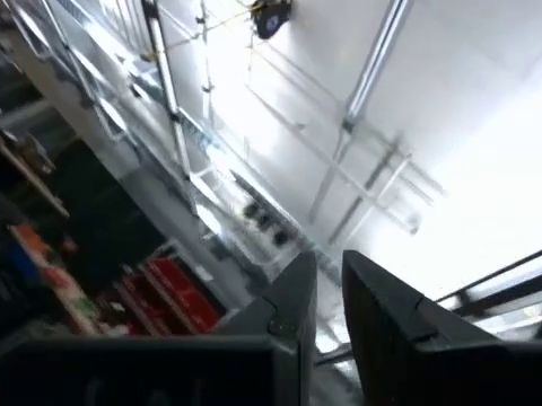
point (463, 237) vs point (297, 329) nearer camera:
Point (297, 329)
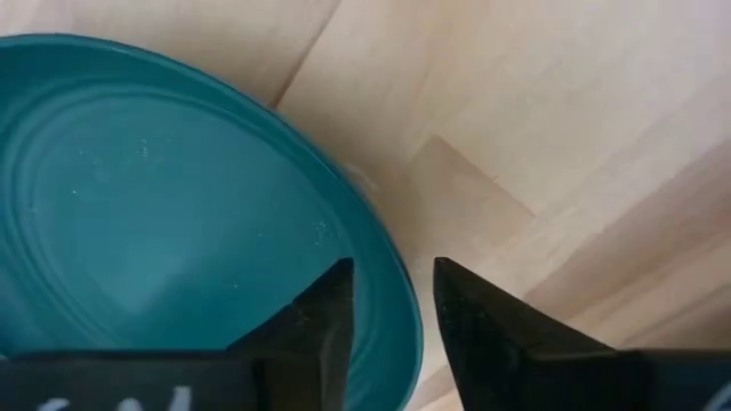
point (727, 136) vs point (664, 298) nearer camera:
Point (727, 136)
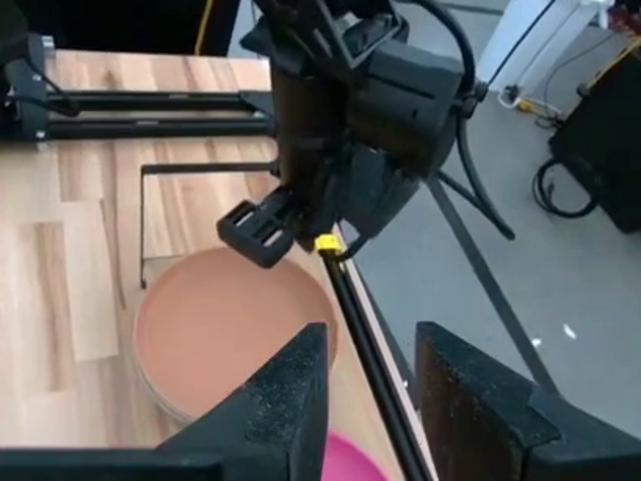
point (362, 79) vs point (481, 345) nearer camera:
Point (362, 79)
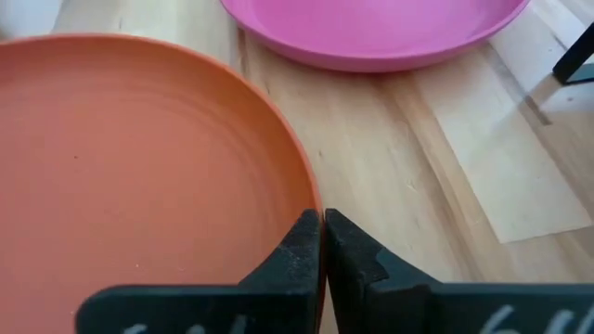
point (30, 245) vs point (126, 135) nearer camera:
Point (30, 245)
